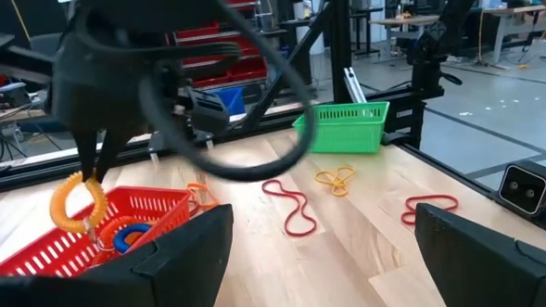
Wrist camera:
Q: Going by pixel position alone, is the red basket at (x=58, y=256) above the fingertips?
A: No.
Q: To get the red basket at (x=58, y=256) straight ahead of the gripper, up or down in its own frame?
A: Move the gripper down.
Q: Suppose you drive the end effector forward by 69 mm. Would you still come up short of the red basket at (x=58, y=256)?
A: yes
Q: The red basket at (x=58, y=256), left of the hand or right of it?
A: It's left for the red basket at (x=58, y=256).
